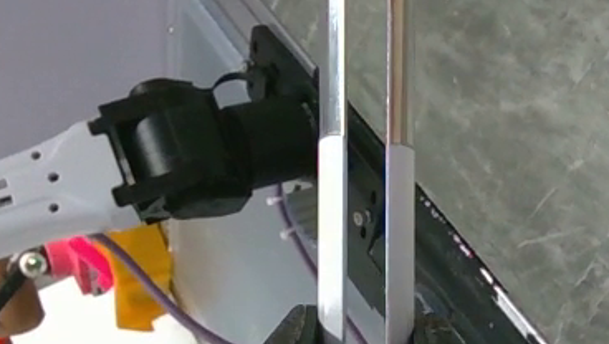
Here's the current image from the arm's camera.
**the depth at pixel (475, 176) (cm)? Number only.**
39.9

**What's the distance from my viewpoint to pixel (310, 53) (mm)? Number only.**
538

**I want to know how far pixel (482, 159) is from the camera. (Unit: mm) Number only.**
390

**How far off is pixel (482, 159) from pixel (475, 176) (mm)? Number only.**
13

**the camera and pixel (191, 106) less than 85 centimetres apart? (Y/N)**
Y

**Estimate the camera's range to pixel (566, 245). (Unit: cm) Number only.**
34.5

